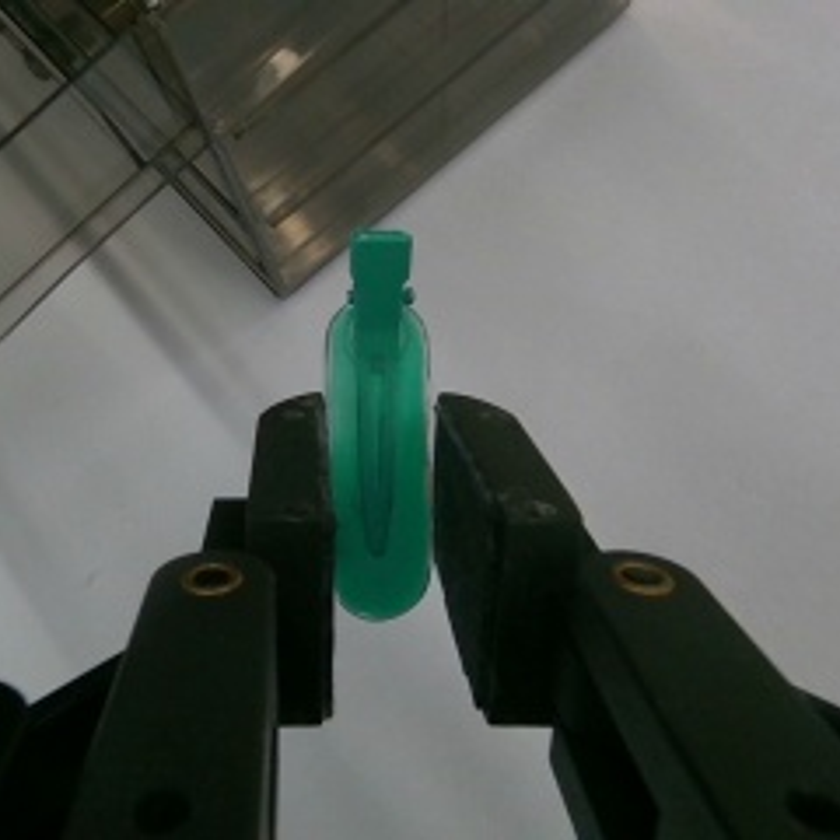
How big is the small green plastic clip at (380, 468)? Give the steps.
Real span: about 4.7 cm
Edges: (369, 232), (388, 616)
Apparent span = sqrt((388 - 369)^2 + (616 - 232)^2) = 384 px
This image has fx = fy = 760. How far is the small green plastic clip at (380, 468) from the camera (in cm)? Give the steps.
Distance from the camera = focal length * real span / apparent span = 760 * 4.7 / 384 = 9.3 cm
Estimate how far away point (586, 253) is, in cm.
20.2
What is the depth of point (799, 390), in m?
0.183
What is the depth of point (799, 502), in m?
0.177
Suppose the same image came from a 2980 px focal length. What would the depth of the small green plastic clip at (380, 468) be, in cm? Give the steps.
Distance from the camera = focal length * real span / apparent span = 2980 * 4.7 / 384 = 36.5 cm
